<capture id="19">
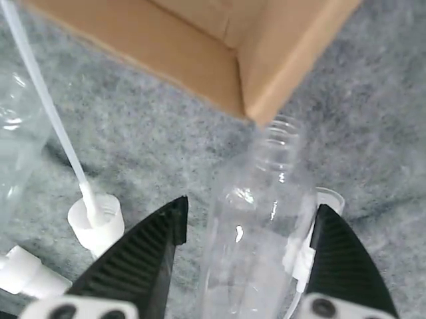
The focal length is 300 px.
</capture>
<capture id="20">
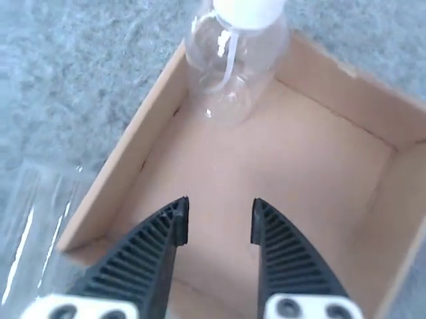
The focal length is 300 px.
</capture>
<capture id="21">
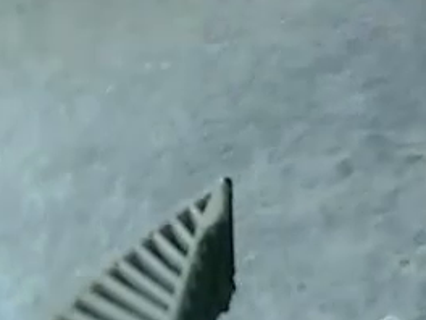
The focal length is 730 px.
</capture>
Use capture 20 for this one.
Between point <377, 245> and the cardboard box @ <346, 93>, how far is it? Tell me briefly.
~95 millimeters
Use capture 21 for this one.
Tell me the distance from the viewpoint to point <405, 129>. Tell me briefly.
I'd estimate 330 millimeters.
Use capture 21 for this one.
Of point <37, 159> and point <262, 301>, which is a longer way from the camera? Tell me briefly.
Point <37, 159> sits farther back.
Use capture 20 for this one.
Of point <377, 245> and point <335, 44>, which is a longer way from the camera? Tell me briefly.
Point <335, 44>, I'd say.
